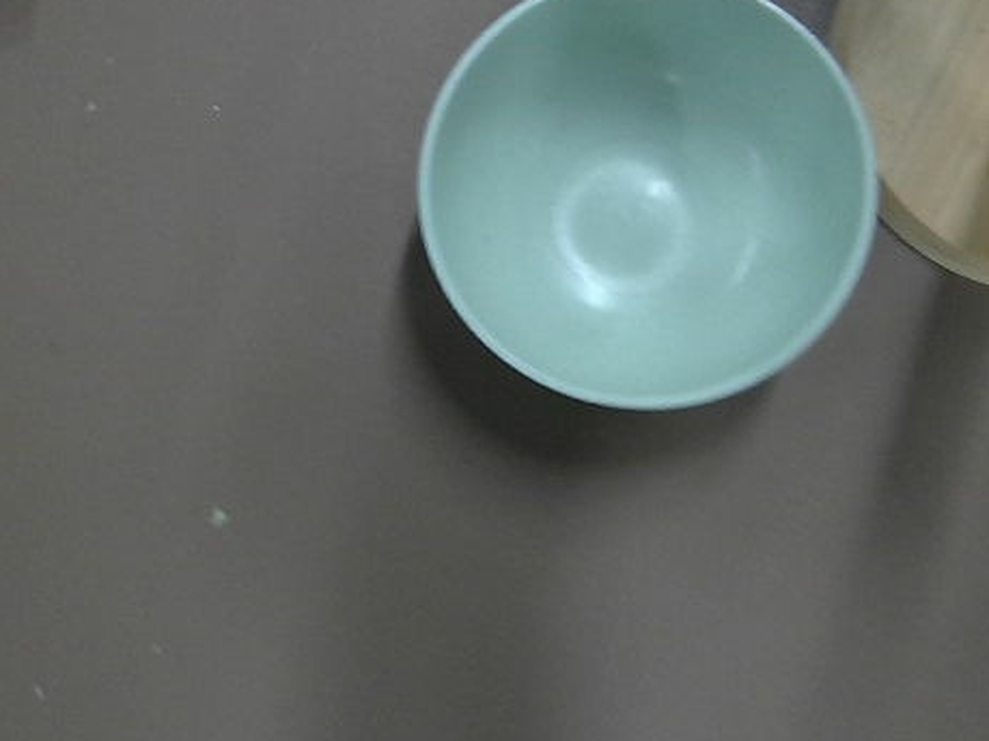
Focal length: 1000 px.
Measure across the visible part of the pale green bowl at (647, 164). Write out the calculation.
True size: about 13.4 cm
Edges: (419, 188), (875, 188)
Size in the image = 875 - 419 = 456 px
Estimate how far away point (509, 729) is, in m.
0.329
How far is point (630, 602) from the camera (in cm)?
33.2
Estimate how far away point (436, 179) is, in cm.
30.1
